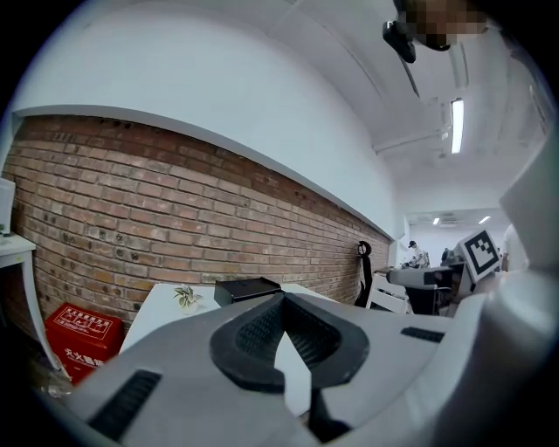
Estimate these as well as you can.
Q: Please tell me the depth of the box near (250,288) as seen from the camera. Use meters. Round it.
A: The box near (250,288) appears at a camera distance of 0.49m.
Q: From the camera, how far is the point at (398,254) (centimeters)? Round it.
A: The point at (398,254) has a depth from the camera of 255cm.
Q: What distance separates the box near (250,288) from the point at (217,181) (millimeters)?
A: As the crow flies, the box near (250,288) to the point at (217,181) is 528mm.
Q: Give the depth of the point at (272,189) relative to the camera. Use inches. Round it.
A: The distance from the camera to the point at (272,189) is 31in.
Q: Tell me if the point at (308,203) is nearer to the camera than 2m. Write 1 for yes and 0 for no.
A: 1
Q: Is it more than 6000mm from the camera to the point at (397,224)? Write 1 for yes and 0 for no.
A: 0
